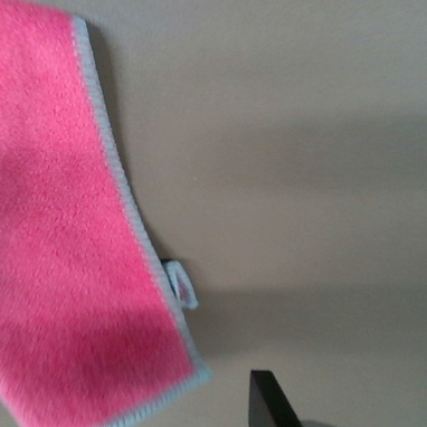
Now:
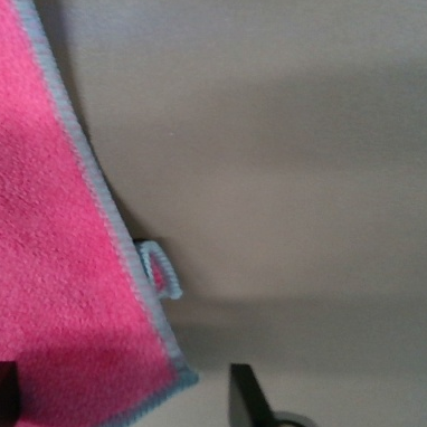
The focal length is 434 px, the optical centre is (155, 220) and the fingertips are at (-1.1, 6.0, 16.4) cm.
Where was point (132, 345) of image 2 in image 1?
[162, 344]
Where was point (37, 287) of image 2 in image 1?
[84, 297]
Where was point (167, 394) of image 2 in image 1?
[187, 385]
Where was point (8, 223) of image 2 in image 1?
[64, 245]
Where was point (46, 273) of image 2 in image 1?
[91, 286]
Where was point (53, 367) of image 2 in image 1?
[96, 360]
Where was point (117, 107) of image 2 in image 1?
[154, 156]
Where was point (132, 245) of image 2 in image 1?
[160, 266]
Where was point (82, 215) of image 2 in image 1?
[121, 241]
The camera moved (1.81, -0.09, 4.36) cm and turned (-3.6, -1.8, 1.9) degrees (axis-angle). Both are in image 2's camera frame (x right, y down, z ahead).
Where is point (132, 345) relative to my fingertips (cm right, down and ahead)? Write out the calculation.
Match in image 1: (162, 344)
Lens distortion: small
Without the rotation = (162, 344) rotated by (3.6, 1.8, -1.9) degrees = (179, 315)
Parallax in x = 179 − 132 = 47 px
Pixels from centre = 179 − 155 = 24 px
Depth = (focal length × move right − pixels from centre × move ahead) / parallax = (434 × 1.81 − 24 × 4.36) / 47 = (785.54 − 104.64) / 47 = 680.9 / 47 = 14.5 cm
Right of the camera = (x − centre x) × depth / focal length = (132 − 155) × 14.5 / 434 = -0.8 cm
Down from the camera = (y − centre y) × depth / focal length = (345 − 220) × 14.5 / 434 = 4.2 cm
From the fingertips = (right, down, depth) − fingertips = (-0.8, 4.2, 14.5) − (-1.1, 6.0, 16.4) = (0.3, -1.8, -1.9) cm
Between the fingers? no
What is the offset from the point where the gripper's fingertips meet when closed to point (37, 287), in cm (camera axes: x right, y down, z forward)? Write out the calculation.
Match in image 1: (84, 297)
Lens distortion: small
Without the rotation = (84, 297) rotated by (3.6, 1.8, -1.9) degrees = (101, 271)
Parallax in x = 101 − 37 = 64 px
Pixels from centre = 101 − 155 = -54 px
Depth = (focal length × move right − pixels from centre × move ahead) / parallax = (434 × 1.81 − (-54) × 4.36) / 64 = (785.54 − (-235.44)) / 64 = 1020.98 / 64 = 16.0 cm
Right of the camera = (x − centre x) × depth / focal length = (37 − 155) × 16.0 / 434 = -4.4 cm
Down from the camera = (y − centre y) × depth / focal length = (287 − 220) × 16.0 / 434 = 2.5 cm
From the fingertips = (right, down, depth) − fingertips = (-4.4, 2.5, 16.0) − (-1.1, 6.0, 16.4) = (-3.3, -3.5, -0.4) cm
Between the fingers? no
